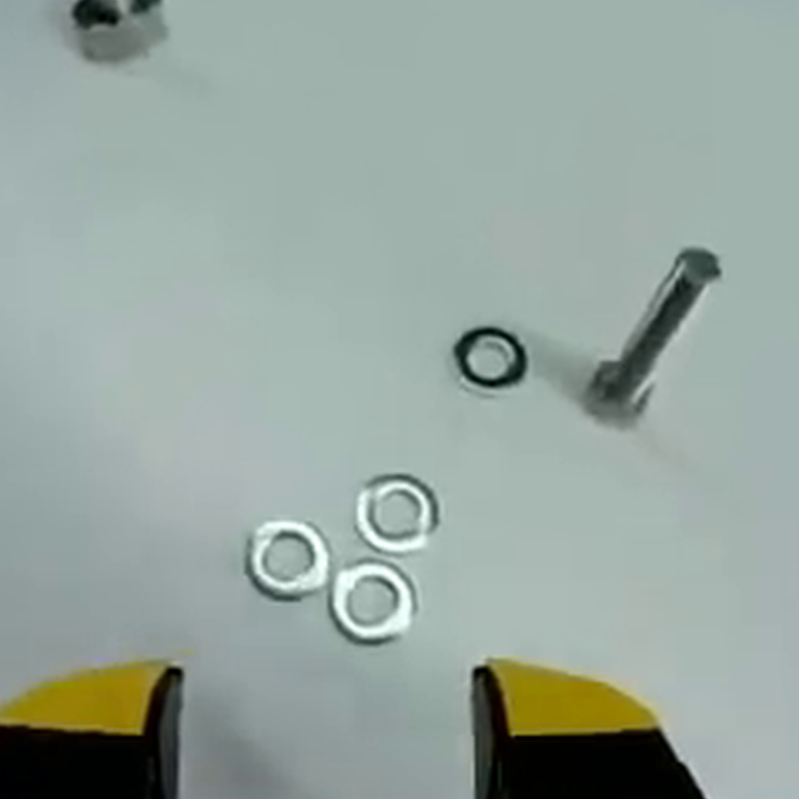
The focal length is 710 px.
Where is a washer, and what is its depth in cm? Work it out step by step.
Pixel: (356, 576)
Edges: (332, 603), (416, 603)
Apparent size = 416 - 332 = 84 px
True size: about 1.9 cm
Distance = focal length * true size / apparent size = 710 * 1.9 / 84 = 16.1 cm
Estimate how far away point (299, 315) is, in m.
0.189
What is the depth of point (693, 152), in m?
0.204
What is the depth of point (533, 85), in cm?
22.4
